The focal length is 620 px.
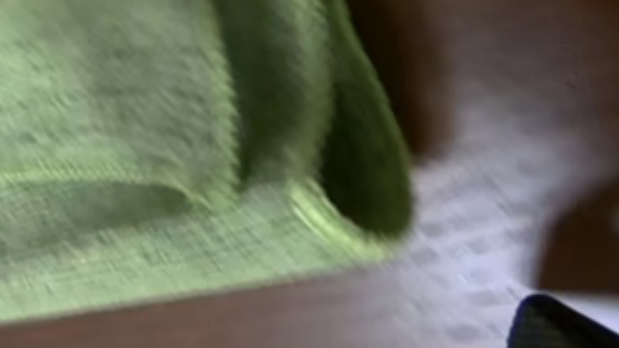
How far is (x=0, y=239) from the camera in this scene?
0.15 m

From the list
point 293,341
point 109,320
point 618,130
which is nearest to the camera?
point 618,130

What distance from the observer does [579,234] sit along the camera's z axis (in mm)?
104

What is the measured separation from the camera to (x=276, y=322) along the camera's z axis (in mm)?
139

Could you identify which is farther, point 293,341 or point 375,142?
point 293,341

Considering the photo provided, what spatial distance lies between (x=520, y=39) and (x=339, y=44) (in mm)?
26

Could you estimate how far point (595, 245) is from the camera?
0.10m

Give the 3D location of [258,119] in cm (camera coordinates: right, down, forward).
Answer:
(-0.9, -0.9, 10.6)

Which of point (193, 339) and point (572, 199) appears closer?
point (572, 199)

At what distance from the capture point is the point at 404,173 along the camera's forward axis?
105 mm

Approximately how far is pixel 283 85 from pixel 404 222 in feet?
0.10

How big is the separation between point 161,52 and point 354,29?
0.04 metres

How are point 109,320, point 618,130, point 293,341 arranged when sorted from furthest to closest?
point 109,320 > point 293,341 > point 618,130

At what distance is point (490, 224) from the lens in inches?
4.30

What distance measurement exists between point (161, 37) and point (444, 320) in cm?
7.3

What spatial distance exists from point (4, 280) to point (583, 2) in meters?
0.15

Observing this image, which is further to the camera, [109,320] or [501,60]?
[109,320]

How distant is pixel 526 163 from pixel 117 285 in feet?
0.29

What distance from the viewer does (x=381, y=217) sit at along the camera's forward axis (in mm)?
105

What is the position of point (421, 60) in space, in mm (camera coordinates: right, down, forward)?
(17, -18, 102)

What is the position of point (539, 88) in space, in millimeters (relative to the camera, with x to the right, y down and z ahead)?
(33, -13, 97)

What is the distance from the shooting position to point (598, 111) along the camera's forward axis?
9.5cm

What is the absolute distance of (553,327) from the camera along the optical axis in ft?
0.30
